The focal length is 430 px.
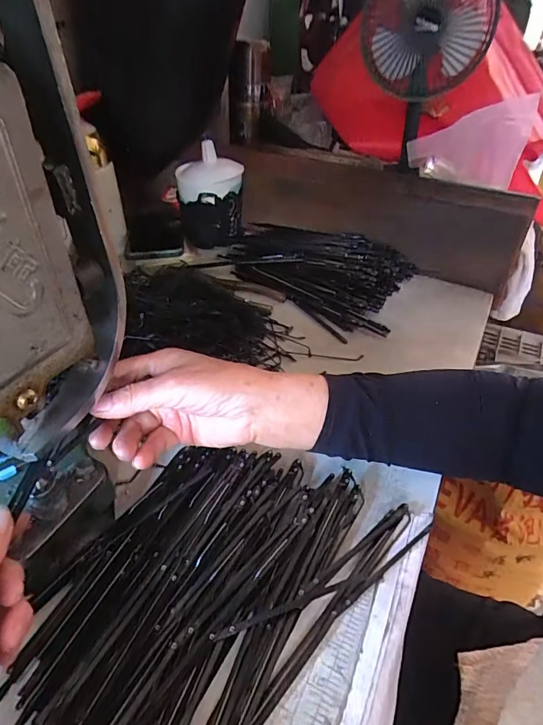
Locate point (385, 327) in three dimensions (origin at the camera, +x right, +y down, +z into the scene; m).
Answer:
(0.129, -0.040, 0.494)

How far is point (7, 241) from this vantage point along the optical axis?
163mm

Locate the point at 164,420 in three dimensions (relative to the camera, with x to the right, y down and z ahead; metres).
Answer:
(-0.077, 0.042, 0.312)

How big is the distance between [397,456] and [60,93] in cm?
29.7

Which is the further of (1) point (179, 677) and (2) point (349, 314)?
(2) point (349, 314)

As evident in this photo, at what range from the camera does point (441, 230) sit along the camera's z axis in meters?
0.570

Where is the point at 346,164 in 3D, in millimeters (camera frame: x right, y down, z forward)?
(97, -255, 568)

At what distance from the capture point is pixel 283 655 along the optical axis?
0.801ft

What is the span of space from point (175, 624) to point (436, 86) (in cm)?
70.1

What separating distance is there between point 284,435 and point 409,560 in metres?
0.118

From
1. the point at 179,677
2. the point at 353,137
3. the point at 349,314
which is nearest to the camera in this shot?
the point at 179,677

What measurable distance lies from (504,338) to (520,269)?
40.3cm

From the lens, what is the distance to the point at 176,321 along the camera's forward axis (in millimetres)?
441

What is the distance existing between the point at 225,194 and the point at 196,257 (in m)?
0.090

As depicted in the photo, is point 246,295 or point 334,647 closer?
point 334,647

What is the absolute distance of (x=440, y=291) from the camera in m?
0.572

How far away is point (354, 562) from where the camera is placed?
0.930 feet

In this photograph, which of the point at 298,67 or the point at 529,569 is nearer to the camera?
the point at 529,569

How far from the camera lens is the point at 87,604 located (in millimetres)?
257

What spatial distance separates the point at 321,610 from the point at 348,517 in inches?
2.58

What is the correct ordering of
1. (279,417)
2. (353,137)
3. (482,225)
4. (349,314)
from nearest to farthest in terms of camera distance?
(279,417), (349,314), (482,225), (353,137)

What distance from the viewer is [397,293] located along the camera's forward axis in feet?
1.807

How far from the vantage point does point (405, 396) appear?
0.312 m
